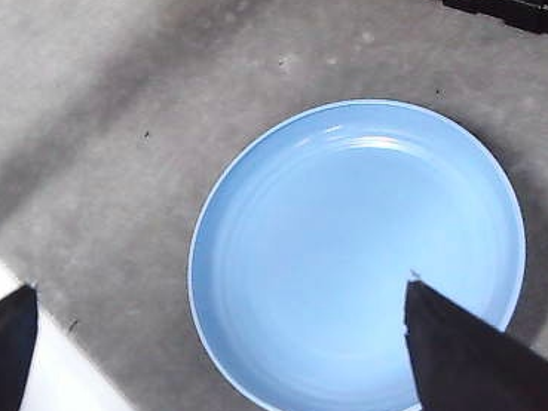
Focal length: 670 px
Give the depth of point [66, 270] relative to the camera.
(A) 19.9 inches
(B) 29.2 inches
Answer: A
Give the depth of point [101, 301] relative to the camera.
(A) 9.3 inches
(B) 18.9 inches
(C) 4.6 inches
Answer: B
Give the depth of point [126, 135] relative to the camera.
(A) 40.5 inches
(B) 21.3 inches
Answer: B
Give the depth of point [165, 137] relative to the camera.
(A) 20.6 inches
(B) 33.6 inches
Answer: A
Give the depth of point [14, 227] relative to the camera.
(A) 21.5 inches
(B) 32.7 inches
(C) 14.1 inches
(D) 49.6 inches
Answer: A
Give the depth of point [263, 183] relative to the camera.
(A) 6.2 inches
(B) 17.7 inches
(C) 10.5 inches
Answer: B
